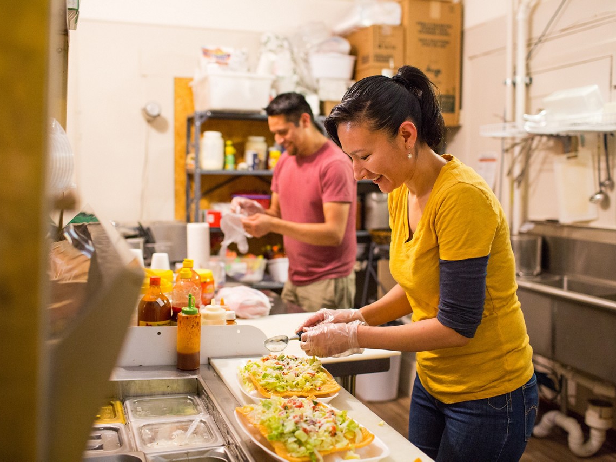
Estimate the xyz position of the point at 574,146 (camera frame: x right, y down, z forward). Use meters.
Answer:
(1.70, -0.54, 3.82)

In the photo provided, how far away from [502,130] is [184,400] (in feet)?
10.9

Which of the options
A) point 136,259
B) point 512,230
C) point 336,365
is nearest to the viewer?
point 136,259

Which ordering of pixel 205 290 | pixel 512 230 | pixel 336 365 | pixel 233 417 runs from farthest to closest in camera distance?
pixel 512 230 → pixel 205 290 → pixel 336 365 → pixel 233 417

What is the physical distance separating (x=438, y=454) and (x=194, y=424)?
2.24ft

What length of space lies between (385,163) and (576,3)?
297cm

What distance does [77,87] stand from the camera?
458 centimetres

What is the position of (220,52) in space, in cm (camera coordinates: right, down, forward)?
(-64, -130, 440)

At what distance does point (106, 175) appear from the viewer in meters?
4.72

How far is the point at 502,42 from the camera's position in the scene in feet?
14.7

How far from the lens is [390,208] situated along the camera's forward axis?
1875 mm

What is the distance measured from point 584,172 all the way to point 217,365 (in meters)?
2.85

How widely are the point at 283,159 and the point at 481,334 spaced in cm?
216

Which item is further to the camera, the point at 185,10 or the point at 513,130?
the point at 185,10

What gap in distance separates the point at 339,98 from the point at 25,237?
14.1 feet

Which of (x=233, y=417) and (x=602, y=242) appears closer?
(x=233, y=417)

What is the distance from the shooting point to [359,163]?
1.67m

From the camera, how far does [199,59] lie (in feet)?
15.5

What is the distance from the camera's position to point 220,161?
14.9 ft

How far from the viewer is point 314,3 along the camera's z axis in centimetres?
512

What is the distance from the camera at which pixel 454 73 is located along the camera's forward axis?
497 centimetres

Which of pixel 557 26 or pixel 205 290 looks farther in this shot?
pixel 557 26

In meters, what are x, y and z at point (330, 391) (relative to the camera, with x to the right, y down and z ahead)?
(0.06, 0.44, 1.64)
